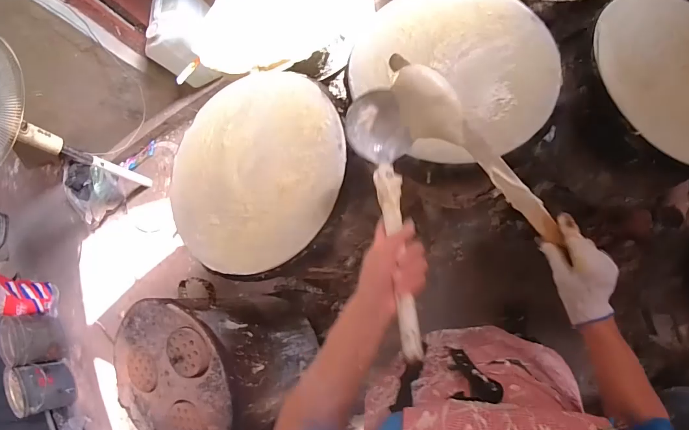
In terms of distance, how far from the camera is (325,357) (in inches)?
16.65

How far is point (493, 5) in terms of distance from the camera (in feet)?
2.109

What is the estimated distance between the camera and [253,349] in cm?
82.1

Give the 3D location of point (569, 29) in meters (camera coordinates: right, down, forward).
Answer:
(0.629, -0.558, 0.936)

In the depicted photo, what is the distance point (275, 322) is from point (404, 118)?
671mm

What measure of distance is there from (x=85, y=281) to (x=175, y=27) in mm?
1558

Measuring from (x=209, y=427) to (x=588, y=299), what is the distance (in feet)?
2.438

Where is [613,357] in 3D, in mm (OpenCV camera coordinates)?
(328, 179, 388)

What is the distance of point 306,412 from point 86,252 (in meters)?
2.202

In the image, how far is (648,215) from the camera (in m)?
0.963

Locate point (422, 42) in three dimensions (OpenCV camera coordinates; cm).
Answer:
(13.1, -31.5, 66.5)

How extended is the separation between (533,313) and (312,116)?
992mm

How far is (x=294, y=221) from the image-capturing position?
67.8 centimetres

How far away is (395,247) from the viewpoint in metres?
0.459

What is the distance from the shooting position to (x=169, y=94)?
71.27 inches

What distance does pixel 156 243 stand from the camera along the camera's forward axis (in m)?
1.812

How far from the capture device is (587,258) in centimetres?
43.6
